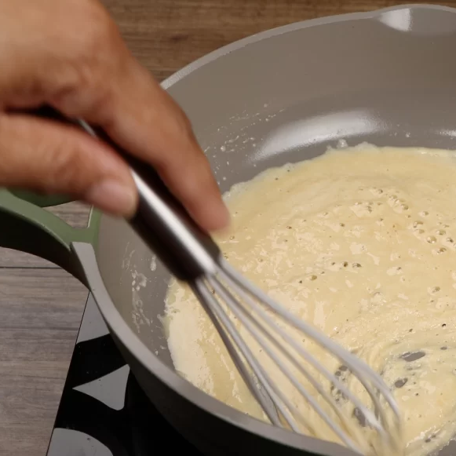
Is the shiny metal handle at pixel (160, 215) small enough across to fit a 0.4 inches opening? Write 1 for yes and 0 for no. 0
